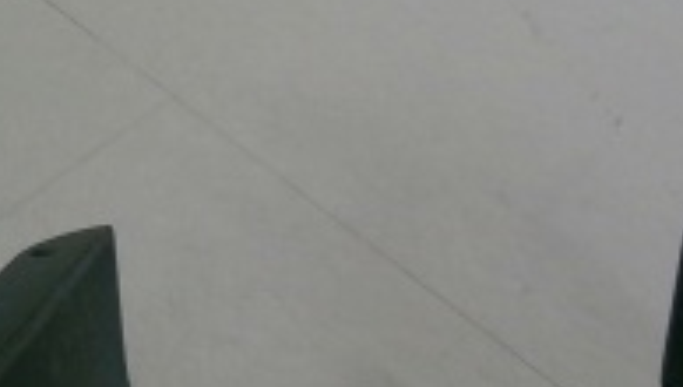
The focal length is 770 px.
Prompt: Which is the far one, the spot at x=241, y=54 or the spot at x=371, y=364?
Response: The spot at x=241, y=54.

Prompt: Which is the far one, the spot at x=466, y=121 or the spot at x=621, y=360?
Response: The spot at x=466, y=121.

Prompt: If I'm looking through this camera, how far away is the spot at x=272, y=167? No need to be exact.
Response: 17 cm.

Prompt: How far is the spot at x=663, y=244 from me, looking through this camera? No need to be exact.
Response: 17 cm.

Prompt: How much distance separates the camera from the spot at x=33, y=198? No need to be exact.
Response: 16 cm.

Prompt: If you stretched a string from the spot at x=272, y=167 straight to the spot at x=621, y=360, how long would it be? No need to be exact.
Response: 8 cm.

